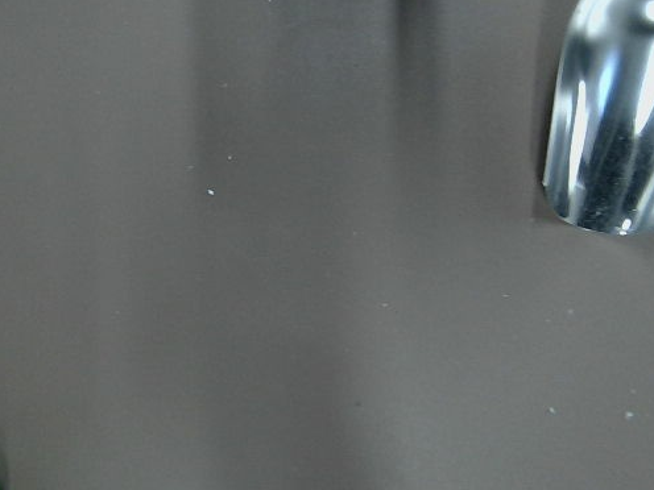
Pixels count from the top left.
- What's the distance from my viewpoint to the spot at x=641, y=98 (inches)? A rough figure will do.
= 12
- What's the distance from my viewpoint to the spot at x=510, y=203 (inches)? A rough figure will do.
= 14
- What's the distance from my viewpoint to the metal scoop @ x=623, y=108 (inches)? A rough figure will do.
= 13
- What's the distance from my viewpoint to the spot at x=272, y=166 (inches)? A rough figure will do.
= 14
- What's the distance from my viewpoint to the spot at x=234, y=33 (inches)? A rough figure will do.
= 14
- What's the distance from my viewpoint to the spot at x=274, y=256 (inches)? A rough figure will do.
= 14
